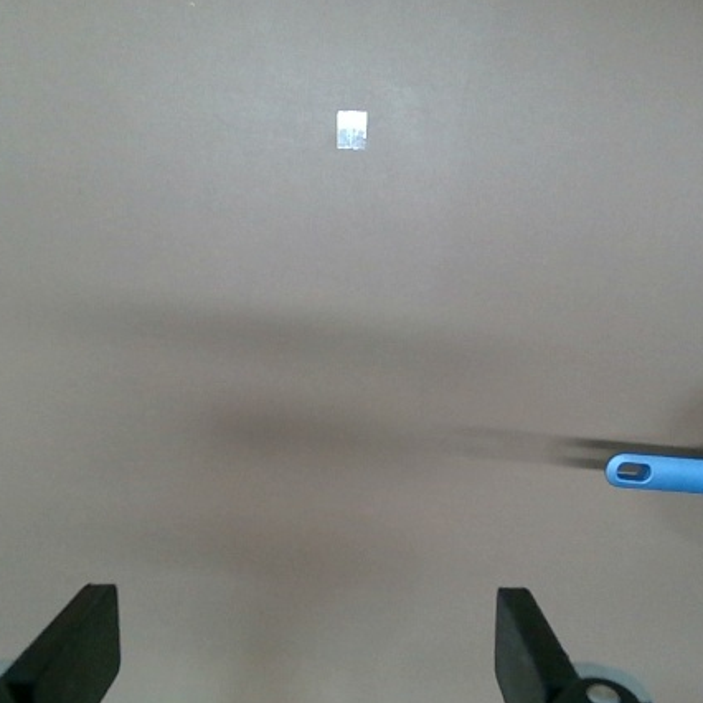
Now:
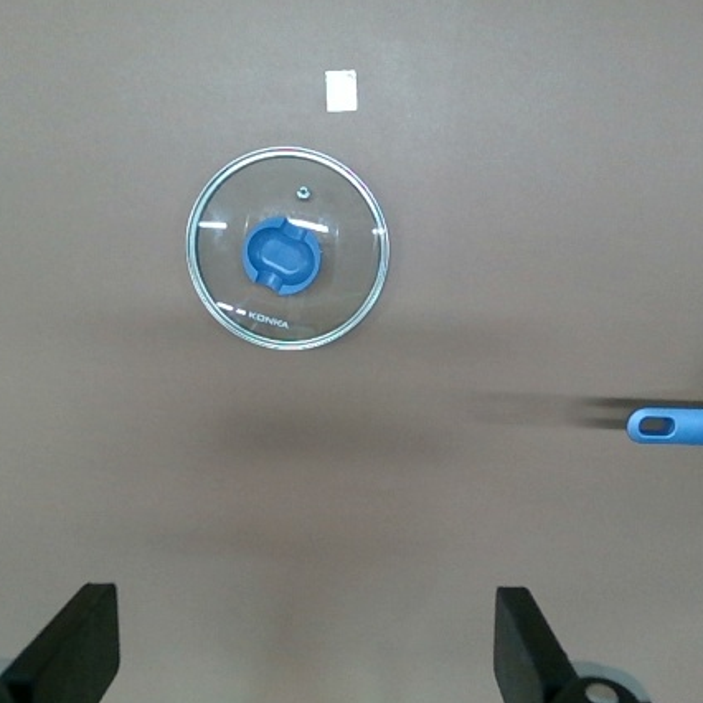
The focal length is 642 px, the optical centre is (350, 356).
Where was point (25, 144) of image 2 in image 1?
[41, 158]
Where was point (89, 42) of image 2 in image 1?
[112, 66]
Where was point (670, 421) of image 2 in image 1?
[647, 468]
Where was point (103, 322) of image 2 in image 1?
[103, 335]
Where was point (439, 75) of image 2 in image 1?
[446, 121]
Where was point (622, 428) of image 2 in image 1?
[601, 470]
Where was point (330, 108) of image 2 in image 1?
[340, 145]
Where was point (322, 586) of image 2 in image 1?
[300, 605]
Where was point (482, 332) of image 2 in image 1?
[471, 368]
